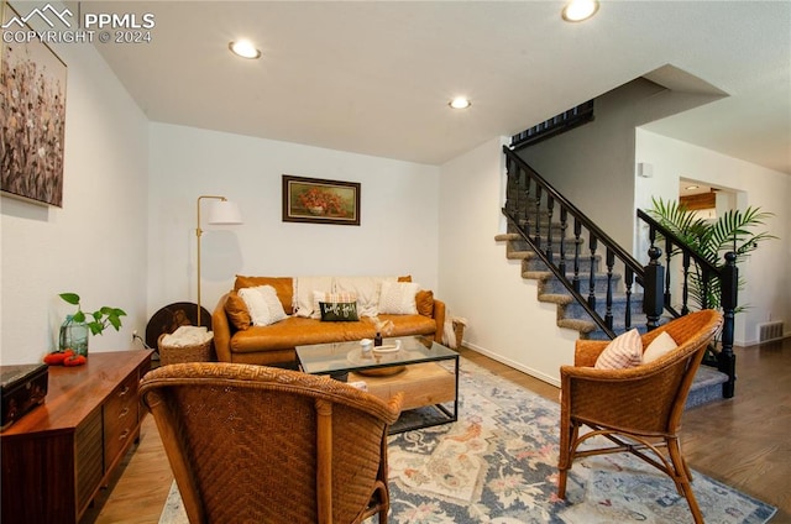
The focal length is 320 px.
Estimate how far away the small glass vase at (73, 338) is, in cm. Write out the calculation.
Edges: (73, 316), (73, 352)
Real span ≈ 19.0 cm
Apparent span = 352 - 316 = 36 px
Distance = focal length × real span / apparent span = 320 × 19.0 / 36 = 168.9 cm
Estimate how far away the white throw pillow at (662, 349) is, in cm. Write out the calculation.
Edges: (642, 362), (673, 338)
Real span ≈ 18.4 cm
Apparent span = √((673 - 642)² + (362 - 338)²) = 39 px
Distance = focal length × real span / apparent span = 320 × 18.4 / 39 = 151.0 cm
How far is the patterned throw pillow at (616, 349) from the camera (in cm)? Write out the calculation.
Edges: (594, 365), (642, 344)
Real span ≈ 24.9 cm
Apparent span = √((642 - 594)² + (365 - 344)²) = 52 px
Distance = focal length × real span / apparent span = 320 × 24.9 / 52 = 153.2 cm
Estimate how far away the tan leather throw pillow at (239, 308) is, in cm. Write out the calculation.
Edges: (230, 292), (245, 329)
Real span ≈ 35.4 cm
Apparent span = √((245 - 230)² + (329 - 292)²) = 40 px
Distance = focal length × real span / apparent span = 320 × 35.4 / 40 = 283.2 cm
